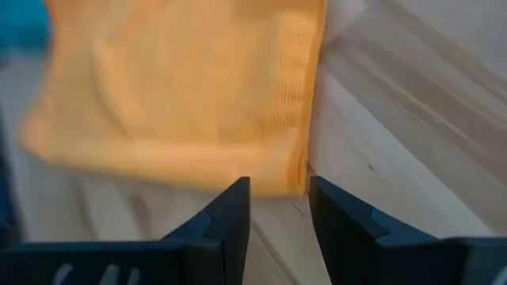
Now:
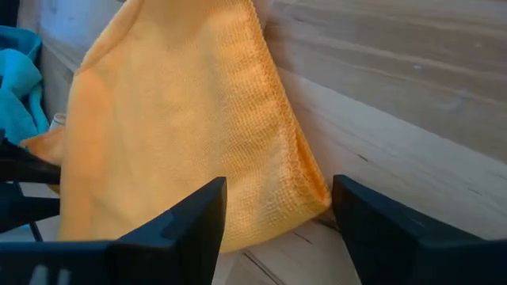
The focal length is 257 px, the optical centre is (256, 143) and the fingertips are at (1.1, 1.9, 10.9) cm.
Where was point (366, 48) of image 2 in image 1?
[404, 91]
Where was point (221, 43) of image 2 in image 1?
[284, 38]
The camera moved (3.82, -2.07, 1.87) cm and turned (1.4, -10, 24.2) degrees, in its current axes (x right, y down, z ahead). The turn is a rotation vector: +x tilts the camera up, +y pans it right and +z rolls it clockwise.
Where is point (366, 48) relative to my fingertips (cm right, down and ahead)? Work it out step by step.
Same point in image 1: (404, 91)
Lens distortion: small
Corrected for the turn = (404, 91) rotated by (-1.4, 10, -24.2) degrees = (429, 20)
Disparity in x = 429 - 366 = 63 px
Pixels from centre = 429 - 256 = 173 px
Depth = (focal length * move right - pixels from centre * move ahead) / disparity = (257 * 3.82 - 173 * 1.87) / 63 = (981.74 - 323.51) / 63 = 658.23 / 63 = 10.4 cm
Right of the camera = (x - centre x) * depth / focal length = (366 - 256) * 10.4 / 257 = 4.5 cm
Down from the camera = (y - centre y) * depth / focal length = (48 - 143) * 10.4 / 257 = -3.8 cm
Offset = (right, down, depth) - fingertips = (4.5, -3.8, 10.4) - (1.1, 1.9, 10.9) = (3.4, -5.7, -0.5) cm
Would the fingertips close on that exact spot? no
